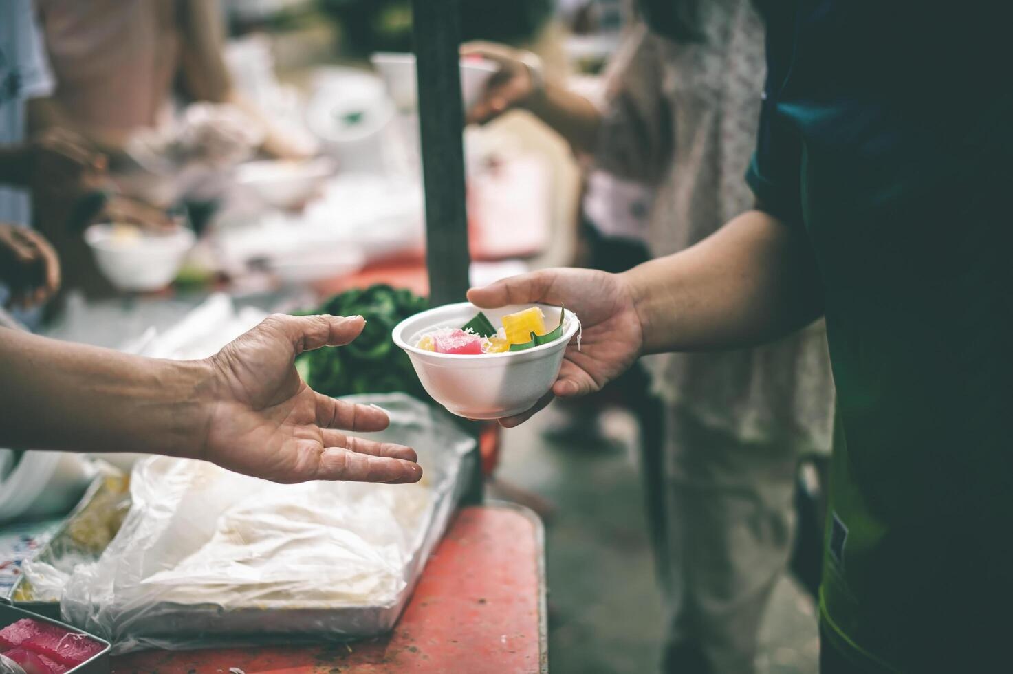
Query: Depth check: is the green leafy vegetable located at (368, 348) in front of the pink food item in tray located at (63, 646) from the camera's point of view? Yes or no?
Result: No.
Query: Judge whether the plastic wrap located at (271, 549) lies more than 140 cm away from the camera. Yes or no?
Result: No.
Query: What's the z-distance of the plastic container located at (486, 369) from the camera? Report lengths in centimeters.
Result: 59.2 cm.
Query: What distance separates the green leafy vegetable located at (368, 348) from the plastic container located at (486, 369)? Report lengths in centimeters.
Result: 27.5 cm.
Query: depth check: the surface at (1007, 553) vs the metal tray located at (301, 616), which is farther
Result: The metal tray located at (301, 616).
